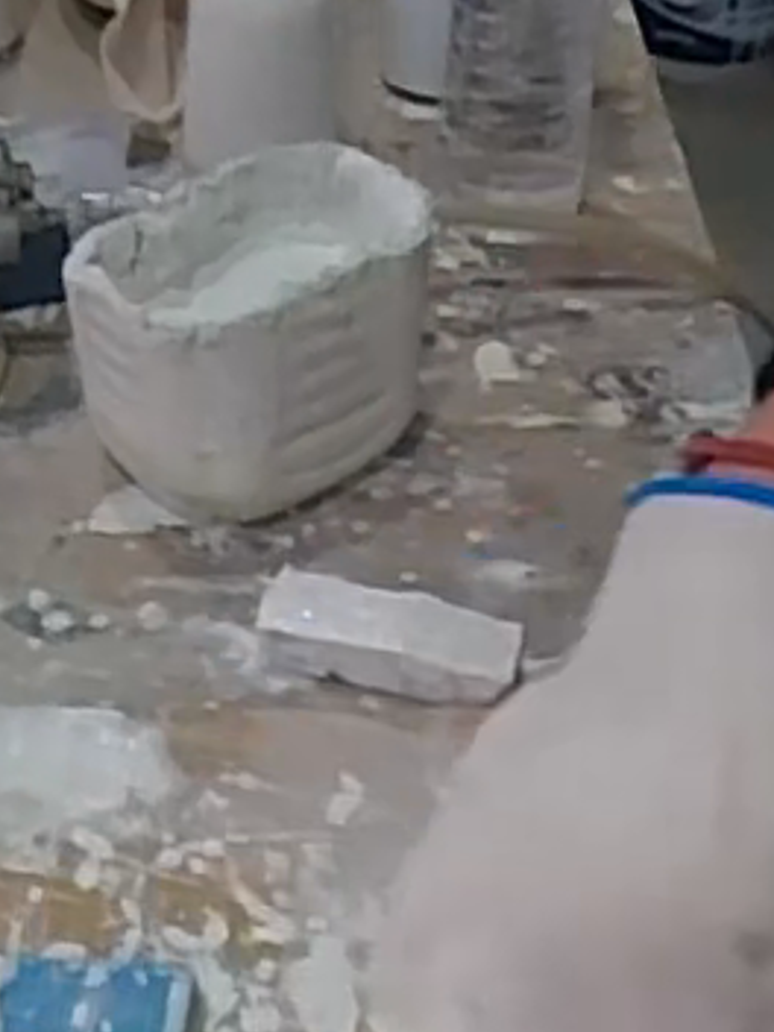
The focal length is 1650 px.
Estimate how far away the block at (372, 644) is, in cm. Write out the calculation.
Opposite edges: (255, 610), (520, 666)
True span ≈ 7.9 cm
Span in the image = sqrt((520 - 255)^2 + (666 - 610)^2) = 271 px
Depth = focal length * true span / span in the image = 1650 * 7.9 / 271 = 48.1 cm
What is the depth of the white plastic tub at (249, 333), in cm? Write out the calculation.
Opposite edges: (254, 153), (251, 522)
True span ≈ 12.1 cm
Span in the image = sqrt((254 - 251)^2 + (522 - 153)^2) = 369 px
Depth = focal length * true span / span in the image = 1650 * 12.1 / 369 = 54.1 cm
